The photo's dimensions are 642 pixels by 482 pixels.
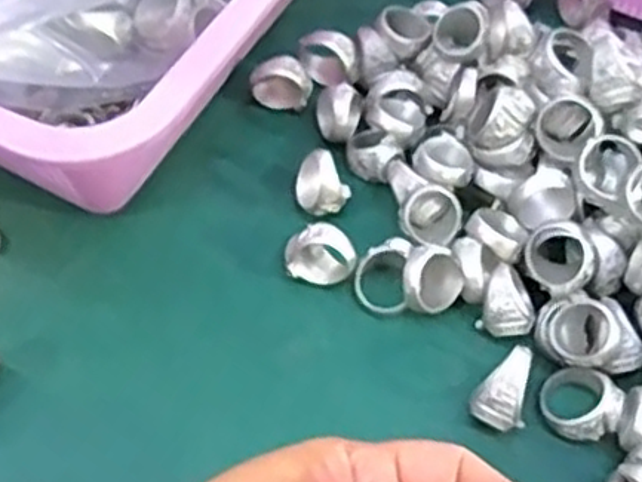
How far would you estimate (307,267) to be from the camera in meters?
0.353

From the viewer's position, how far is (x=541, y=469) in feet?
1.060

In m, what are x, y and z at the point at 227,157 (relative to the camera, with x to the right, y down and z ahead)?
(-0.041, -0.036, 0.398)

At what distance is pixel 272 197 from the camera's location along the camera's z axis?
0.385 m

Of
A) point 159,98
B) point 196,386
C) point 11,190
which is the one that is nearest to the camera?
point 159,98

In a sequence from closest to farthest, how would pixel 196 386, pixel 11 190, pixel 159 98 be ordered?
pixel 159 98, pixel 196 386, pixel 11 190

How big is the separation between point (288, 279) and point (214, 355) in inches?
1.67

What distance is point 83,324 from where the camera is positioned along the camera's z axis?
342 millimetres

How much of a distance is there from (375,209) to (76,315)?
5.11 inches

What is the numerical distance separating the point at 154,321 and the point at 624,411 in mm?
173

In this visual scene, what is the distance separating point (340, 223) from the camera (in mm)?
379

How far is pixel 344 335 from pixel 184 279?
0.066m

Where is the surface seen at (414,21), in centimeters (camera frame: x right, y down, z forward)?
(4.2, -10.0, 41.7)

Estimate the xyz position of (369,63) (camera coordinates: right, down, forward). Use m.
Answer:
(0.022, -0.079, 0.406)

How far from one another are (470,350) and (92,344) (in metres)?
0.142

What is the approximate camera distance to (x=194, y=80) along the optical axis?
30.7cm

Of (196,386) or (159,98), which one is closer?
(159,98)

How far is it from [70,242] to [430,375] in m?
0.150

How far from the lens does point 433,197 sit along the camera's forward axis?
0.364 metres

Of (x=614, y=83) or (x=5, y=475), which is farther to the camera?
(x=614, y=83)

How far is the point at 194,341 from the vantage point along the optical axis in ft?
1.121

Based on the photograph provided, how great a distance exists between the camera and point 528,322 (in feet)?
1.128

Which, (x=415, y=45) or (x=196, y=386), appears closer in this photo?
(x=196, y=386)
